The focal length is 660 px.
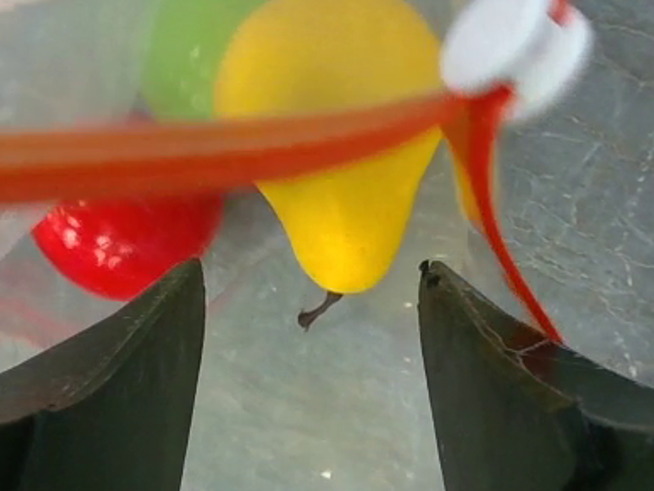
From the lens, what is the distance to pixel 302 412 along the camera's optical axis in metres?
0.325

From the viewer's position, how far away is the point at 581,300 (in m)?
0.280

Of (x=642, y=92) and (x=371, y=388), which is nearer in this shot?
(x=642, y=92)

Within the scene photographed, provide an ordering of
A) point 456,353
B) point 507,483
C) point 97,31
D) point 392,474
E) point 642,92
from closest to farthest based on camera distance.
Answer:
point 507,483 → point 456,353 → point 642,92 → point 97,31 → point 392,474

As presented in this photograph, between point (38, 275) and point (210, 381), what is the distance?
108mm

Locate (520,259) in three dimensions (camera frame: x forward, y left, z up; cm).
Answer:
(28.3, -8.2, -0.6)

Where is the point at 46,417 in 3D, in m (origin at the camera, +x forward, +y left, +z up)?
(0.066, 0.028, -0.017)

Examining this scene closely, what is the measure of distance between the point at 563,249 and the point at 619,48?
8.4 cm

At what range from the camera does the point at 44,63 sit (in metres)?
0.299

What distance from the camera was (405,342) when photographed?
30.4 centimetres

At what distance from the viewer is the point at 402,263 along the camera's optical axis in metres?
0.297

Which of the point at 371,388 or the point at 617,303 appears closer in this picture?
the point at 617,303

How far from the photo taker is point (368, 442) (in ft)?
1.049

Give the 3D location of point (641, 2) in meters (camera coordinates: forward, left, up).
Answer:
(0.250, -0.122, 0.094)

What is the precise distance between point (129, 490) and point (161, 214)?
7.00 inches

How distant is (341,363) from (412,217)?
3.05 inches

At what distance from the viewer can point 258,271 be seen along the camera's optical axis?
1.036ft

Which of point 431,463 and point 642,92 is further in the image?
point 431,463

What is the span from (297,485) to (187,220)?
0.489 feet

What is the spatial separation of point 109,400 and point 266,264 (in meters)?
0.230

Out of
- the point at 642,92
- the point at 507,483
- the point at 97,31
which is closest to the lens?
the point at 507,483

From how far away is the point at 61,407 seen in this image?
0.071 m

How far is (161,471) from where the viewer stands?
0.112 m
